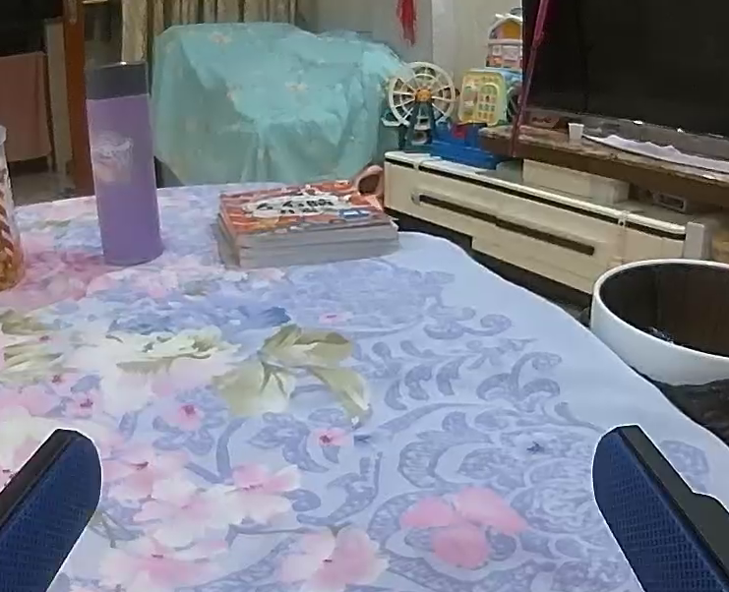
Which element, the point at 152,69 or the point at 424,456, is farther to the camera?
the point at 152,69

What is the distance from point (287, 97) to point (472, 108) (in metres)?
0.673

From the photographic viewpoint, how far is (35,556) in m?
0.079

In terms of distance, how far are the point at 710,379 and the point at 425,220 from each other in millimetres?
1758

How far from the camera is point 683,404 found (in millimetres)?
333

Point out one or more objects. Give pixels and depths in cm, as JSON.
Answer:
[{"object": "tabletop", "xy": [332, 399], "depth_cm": 35.3}]

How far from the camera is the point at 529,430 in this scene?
1.059ft

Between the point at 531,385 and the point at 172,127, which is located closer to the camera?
the point at 531,385

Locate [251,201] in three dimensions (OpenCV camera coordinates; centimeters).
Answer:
(-12.6, -10.5, 66.4)

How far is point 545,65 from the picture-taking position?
1.658 meters

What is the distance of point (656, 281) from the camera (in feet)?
1.615

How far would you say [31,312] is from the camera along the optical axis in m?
0.461

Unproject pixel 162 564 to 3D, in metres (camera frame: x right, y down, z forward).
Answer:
(-0.084, 0.115, 0.230)

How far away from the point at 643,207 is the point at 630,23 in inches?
20.02

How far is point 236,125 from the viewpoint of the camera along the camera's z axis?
2035 mm

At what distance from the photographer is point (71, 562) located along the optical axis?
0.225 m

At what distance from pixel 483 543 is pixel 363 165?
202.7 cm

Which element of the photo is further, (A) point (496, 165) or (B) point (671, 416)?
(A) point (496, 165)
